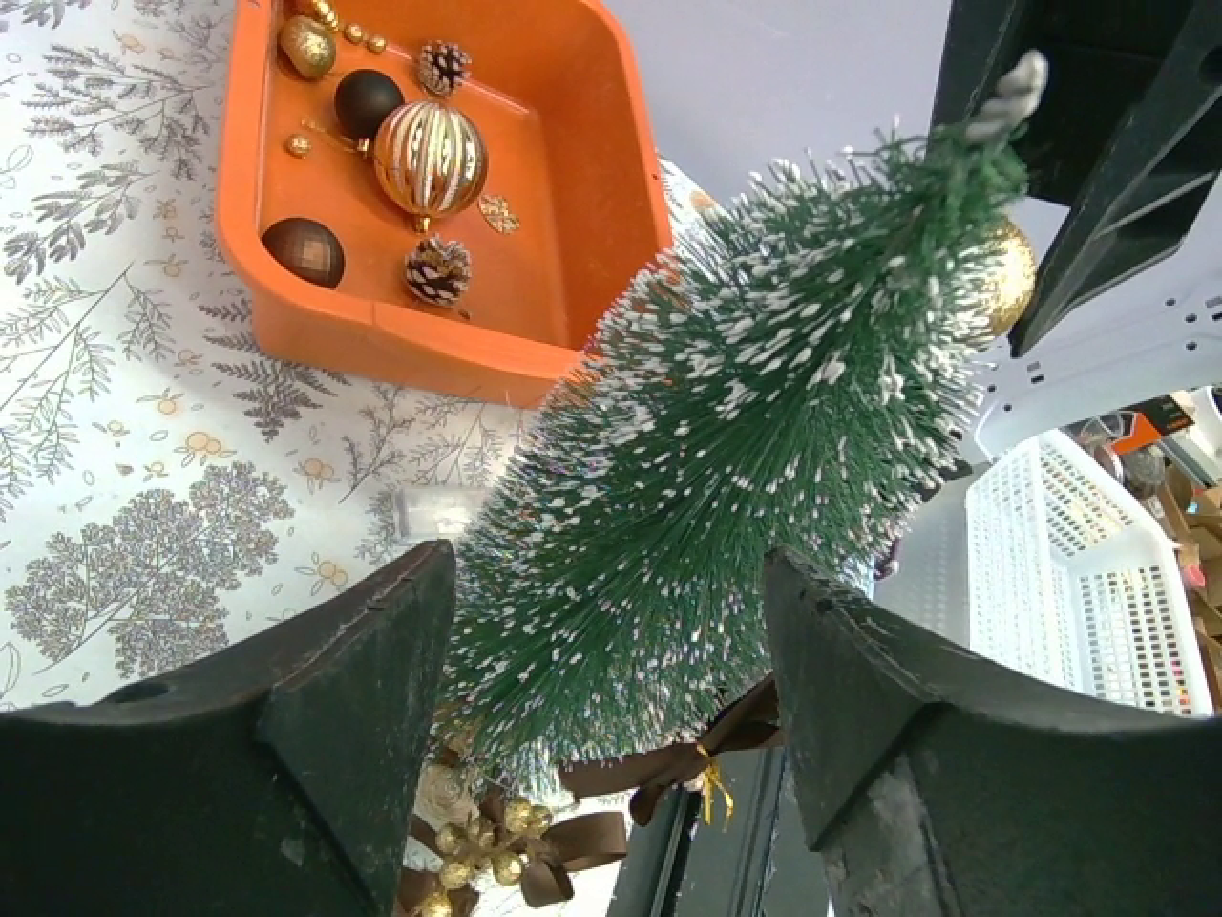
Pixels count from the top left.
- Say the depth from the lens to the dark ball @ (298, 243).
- 41.9 centimeters
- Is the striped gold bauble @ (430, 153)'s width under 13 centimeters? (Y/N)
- Y
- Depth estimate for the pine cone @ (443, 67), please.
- 57.7 centimeters
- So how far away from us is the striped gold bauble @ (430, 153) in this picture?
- 48.3 centimeters
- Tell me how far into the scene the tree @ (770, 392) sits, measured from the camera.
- 12.0 centimeters
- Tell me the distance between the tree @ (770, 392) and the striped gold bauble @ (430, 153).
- 43.5 centimeters
